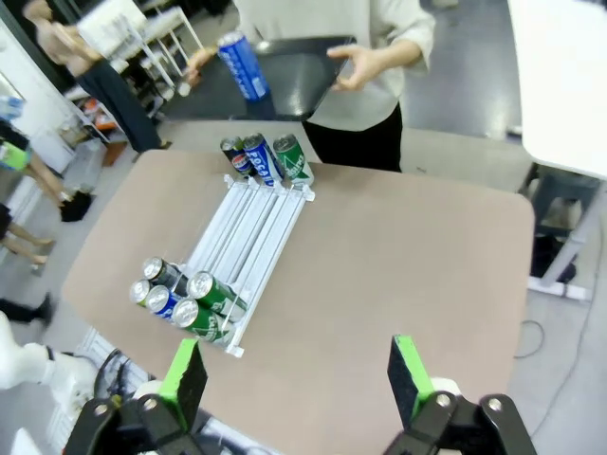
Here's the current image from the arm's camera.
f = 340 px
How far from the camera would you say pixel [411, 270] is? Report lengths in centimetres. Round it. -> Looks like 60cm.
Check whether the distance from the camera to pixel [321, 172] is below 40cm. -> no
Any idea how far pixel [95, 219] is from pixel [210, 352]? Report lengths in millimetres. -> Somewhere around 2577mm.
